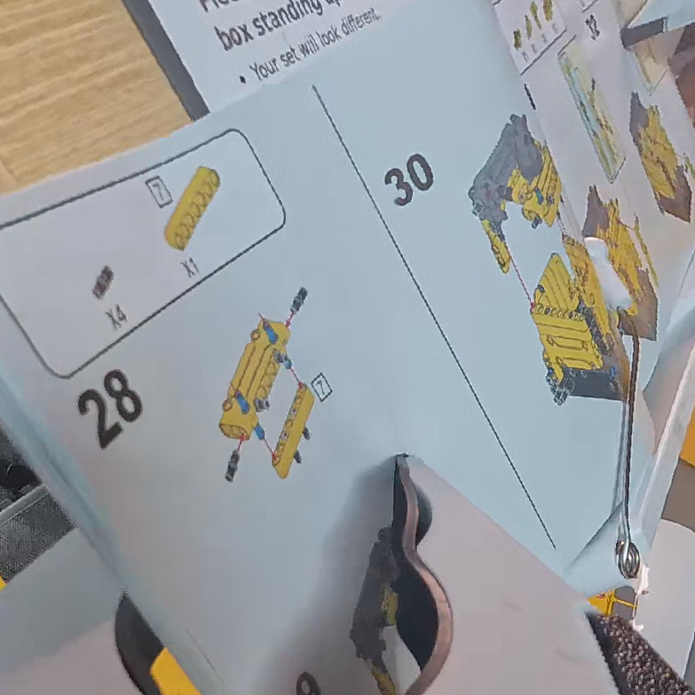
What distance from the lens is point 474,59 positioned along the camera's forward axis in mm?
202

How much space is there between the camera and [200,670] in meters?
0.090

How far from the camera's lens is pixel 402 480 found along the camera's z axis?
12.7cm

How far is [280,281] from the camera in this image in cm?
12.8

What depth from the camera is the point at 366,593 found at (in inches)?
4.90

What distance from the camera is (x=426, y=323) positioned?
15.9cm

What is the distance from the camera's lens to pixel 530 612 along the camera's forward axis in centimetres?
9.2
